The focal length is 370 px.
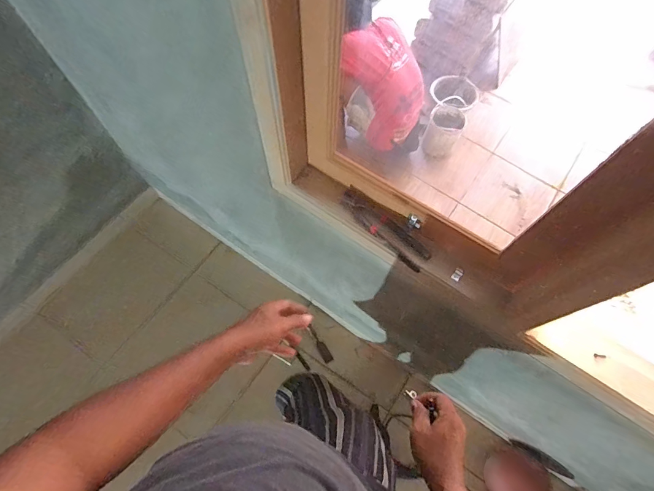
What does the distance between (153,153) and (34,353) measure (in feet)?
3.145

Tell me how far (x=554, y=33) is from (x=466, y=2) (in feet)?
1.680

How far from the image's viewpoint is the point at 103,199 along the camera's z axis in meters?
1.595

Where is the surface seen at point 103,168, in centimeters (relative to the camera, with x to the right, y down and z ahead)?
(-91.2, -31.1, 153.6)

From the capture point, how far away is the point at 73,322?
1524 mm

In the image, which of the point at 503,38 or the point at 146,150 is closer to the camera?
the point at 146,150

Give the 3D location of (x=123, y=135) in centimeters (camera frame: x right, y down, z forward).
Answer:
(-67.4, -36.3, 124.9)

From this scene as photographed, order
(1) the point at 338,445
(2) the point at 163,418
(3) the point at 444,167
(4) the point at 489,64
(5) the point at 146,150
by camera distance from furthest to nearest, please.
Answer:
(4) the point at 489,64 → (3) the point at 444,167 → (5) the point at 146,150 → (1) the point at 338,445 → (2) the point at 163,418

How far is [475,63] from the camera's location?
87.21 inches

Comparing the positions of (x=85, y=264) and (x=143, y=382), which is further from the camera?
(x=85, y=264)

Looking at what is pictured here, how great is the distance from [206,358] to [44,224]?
4.332 feet

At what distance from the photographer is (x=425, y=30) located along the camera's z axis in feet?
7.399

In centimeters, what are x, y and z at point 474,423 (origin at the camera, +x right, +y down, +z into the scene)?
(55.5, 66.7, 132.9)

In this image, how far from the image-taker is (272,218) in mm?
1155

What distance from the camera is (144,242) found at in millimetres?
1616

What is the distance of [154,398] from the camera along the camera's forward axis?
43.7 cm

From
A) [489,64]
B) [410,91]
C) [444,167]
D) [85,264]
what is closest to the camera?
[85,264]

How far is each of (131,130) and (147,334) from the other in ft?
2.692

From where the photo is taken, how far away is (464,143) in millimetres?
2098

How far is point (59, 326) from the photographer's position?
1.510 meters

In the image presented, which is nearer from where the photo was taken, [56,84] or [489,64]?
[56,84]

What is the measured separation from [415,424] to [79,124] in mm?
1478

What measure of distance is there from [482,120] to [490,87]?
1.087 feet
